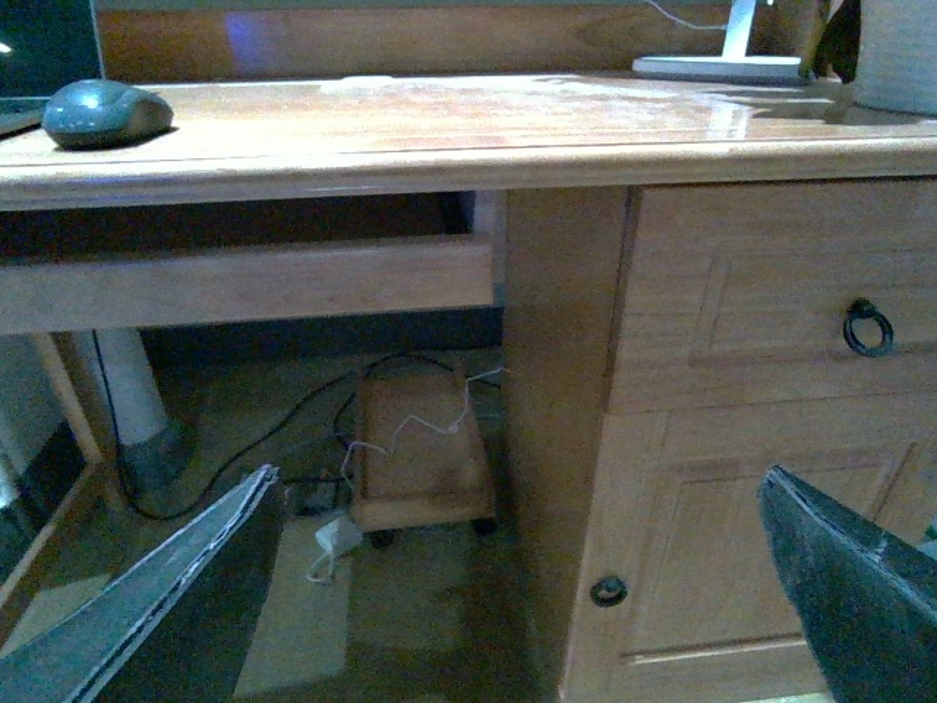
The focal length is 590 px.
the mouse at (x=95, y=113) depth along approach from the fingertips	13.4 in
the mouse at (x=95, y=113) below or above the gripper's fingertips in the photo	above
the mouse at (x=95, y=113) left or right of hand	left
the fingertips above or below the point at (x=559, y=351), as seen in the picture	below
